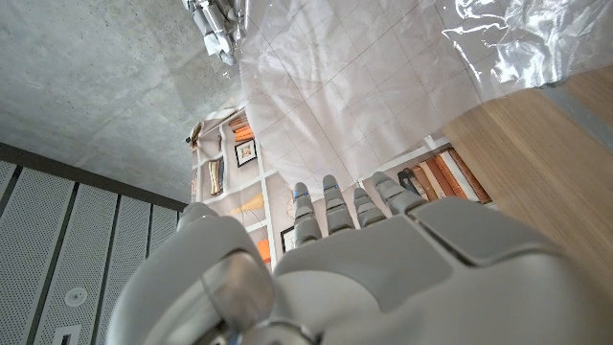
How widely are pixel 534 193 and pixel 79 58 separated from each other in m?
1.315

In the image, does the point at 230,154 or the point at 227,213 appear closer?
the point at 227,213

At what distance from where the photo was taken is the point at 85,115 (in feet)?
3.087

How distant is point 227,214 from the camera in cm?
75.7

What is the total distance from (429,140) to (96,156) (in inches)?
60.26

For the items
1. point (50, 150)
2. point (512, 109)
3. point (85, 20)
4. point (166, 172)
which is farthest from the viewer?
point (166, 172)

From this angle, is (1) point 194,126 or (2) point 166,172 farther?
(2) point 166,172

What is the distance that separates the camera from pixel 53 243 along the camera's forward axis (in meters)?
0.952

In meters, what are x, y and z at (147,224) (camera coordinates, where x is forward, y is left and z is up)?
(1.370, 0.990, -0.275)

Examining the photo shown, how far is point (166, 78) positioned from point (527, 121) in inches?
44.31

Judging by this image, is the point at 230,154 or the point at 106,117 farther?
the point at 106,117

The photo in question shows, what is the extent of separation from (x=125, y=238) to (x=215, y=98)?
2.989 ft

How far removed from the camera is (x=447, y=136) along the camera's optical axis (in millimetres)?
505

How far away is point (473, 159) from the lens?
17.25 inches

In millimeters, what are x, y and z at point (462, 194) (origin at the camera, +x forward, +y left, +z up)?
(471, -354, -32)

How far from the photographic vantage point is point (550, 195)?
0.958 ft

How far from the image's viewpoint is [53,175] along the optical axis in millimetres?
1051

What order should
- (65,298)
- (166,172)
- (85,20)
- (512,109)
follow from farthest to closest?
(166,172)
(65,298)
(85,20)
(512,109)

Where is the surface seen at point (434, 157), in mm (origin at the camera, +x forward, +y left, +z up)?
(527, -327, 46)

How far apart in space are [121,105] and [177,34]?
16.49 inches

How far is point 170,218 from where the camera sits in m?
1.535

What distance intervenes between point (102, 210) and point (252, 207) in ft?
3.423

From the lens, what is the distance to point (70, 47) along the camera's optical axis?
743 mm
